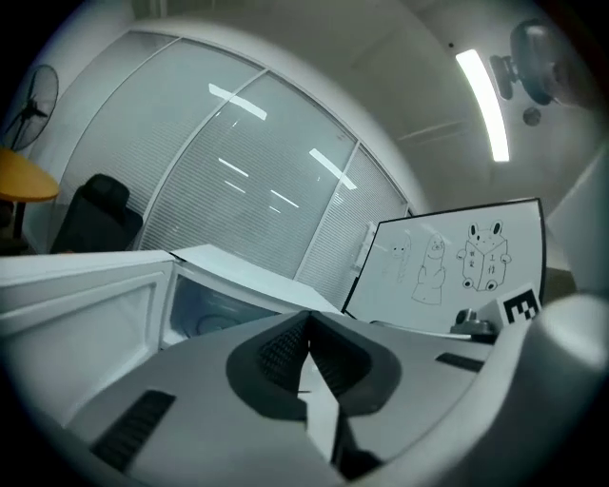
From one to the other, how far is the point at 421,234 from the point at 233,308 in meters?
1.15

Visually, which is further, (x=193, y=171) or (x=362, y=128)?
(x=362, y=128)

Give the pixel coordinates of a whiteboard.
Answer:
(456, 262)

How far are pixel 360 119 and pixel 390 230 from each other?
1.30 metres

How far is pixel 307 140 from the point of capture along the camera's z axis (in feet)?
3.32

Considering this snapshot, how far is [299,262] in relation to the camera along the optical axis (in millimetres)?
1073

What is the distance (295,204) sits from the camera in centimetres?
101.8

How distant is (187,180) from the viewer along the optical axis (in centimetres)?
68.4

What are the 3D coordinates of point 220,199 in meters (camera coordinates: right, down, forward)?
(-0.532, -0.269, 0.791)

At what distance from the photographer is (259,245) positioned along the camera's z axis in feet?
3.05

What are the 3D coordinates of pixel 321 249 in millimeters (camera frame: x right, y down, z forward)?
(120, 57, 1152)

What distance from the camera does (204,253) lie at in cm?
32.2

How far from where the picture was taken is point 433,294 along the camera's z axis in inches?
23.18

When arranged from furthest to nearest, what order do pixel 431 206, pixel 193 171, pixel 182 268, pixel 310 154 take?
pixel 431 206
pixel 310 154
pixel 193 171
pixel 182 268

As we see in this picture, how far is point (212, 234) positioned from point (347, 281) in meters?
1.18

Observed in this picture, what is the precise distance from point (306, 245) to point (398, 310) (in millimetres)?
760

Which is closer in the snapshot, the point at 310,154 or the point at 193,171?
the point at 193,171

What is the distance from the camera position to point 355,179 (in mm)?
1269
